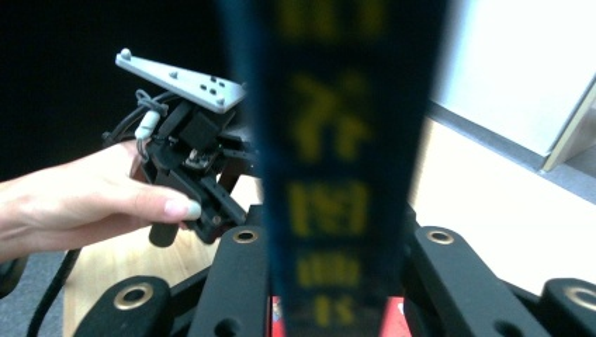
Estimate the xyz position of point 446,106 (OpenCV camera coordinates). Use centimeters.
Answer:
(83.2, -34.8, 169.3)

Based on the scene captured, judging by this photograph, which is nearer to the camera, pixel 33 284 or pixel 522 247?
pixel 522 247

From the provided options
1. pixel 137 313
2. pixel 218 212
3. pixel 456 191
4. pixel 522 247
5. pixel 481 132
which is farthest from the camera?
pixel 481 132

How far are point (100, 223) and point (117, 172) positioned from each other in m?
0.049

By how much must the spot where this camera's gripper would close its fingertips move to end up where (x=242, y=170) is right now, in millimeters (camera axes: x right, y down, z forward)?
(-57, -5, 160)

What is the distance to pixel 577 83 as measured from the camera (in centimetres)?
116.3

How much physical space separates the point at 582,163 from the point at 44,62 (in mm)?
2203

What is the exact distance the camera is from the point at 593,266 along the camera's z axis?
1.058 ft

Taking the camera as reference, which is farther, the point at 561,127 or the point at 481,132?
the point at 481,132

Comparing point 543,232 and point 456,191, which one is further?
point 456,191

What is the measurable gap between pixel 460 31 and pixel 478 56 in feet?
0.504

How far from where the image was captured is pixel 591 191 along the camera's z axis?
127.2 centimetres

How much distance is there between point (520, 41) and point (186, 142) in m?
1.549

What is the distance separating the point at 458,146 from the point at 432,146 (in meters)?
0.044

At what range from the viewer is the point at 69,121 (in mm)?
1064

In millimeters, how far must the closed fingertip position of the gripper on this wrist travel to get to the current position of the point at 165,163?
136

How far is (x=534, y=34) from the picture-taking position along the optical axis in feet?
3.992

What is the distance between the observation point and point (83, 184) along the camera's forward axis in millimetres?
201

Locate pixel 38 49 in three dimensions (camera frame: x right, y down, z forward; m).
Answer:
(-0.789, -0.363, 0.925)

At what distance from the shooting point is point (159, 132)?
215 millimetres

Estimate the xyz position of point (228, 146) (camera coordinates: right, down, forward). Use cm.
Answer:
(-6.1, -1.9, 27.0)

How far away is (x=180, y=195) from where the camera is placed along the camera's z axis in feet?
0.658

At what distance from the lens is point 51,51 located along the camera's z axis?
94.3 centimetres

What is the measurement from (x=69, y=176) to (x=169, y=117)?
8.0cm

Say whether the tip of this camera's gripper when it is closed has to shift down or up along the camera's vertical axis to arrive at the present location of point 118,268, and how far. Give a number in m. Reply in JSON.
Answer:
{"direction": "down", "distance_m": 0.103}

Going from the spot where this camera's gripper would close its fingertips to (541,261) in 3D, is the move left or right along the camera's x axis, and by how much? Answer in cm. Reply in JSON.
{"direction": "right", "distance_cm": 25.6}

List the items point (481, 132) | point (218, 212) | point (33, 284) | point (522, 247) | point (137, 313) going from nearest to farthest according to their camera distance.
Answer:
1. point (137, 313)
2. point (218, 212)
3. point (522, 247)
4. point (33, 284)
5. point (481, 132)
